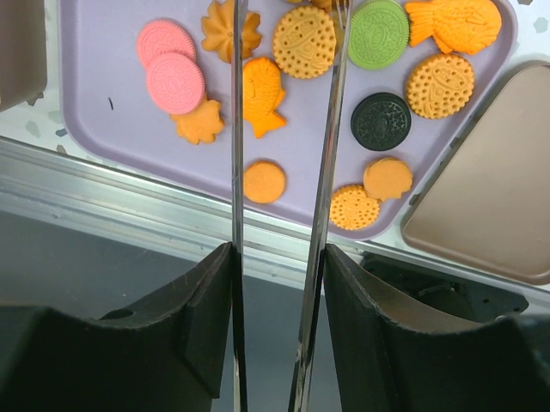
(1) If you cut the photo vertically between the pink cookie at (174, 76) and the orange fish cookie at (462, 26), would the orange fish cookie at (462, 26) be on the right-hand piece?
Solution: yes
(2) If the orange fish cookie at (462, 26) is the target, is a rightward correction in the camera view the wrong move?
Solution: no
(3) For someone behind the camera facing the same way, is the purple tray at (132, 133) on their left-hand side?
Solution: yes
